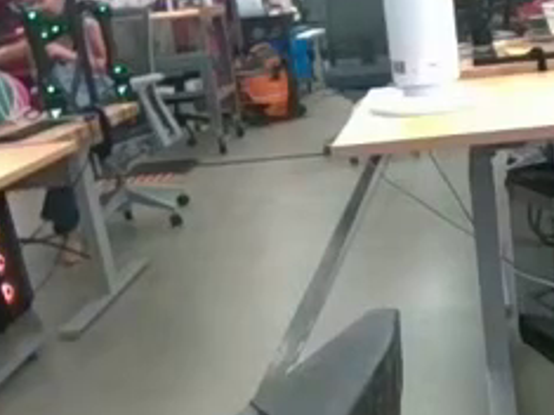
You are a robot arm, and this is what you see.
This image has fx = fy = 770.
far object point (522, 340) vs point (324, 302): point (324, 302)
point (1, 236) camera range: 9.8 ft
spatial distance point (10, 161) to point (123, 255): 4.0 ft
true distance point (522, 340) to point (12, 333): 5.8 ft
